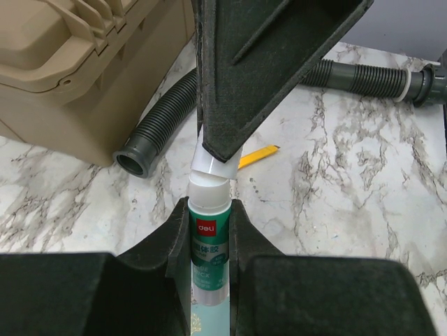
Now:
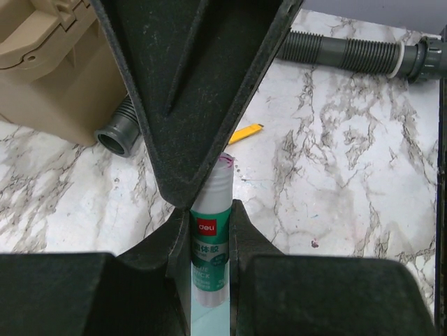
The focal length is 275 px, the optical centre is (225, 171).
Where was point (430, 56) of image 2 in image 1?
[436, 82]
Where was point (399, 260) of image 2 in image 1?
[420, 280]
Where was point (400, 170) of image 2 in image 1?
[413, 191]
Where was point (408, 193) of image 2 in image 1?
[423, 213]
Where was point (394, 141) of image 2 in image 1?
[405, 162]
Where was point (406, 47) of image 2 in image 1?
[413, 73]
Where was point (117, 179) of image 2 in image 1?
[135, 200]
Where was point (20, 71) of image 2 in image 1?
[55, 94]
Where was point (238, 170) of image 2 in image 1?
[256, 191]
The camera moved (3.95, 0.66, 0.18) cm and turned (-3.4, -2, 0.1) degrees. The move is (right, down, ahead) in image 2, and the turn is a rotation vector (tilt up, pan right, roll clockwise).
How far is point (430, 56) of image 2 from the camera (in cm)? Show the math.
Same point in image 1: (436, 82)
Lens distortion: small
Corrected for the turn = (436, 82) rotated by (3.4, 2, -0.1) degrees = (456, 60)
Parallax in x = 456 - 430 = 26 px
Pixels from centre = 456 - 225 = 231 px
Depth = (focal length * move right - pixels from centre * move ahead) / parallax = (275 * 3.95 - 231 * 0.18) / 26 = (1086.25 - 41.58) / 26 = 1044.67 / 26 = 40.2 cm
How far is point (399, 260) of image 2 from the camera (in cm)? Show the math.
Same point in image 1: (420, 280)
Lens distortion: small
Corrected for the turn = (420, 280) rotated by (3.4, 2, -0.1) degrees = (431, 264)
Parallax in x = 431 - 399 = 32 px
Pixels from centre = 431 - 225 = 206 px
Depth = (focal length * move right - pixels from centre * move ahead) / parallax = (275 * 3.95 - 206 * 0.18) / 32 = (1086.25 - 37.08) / 32 = 1049.17 / 32 = 32.8 cm
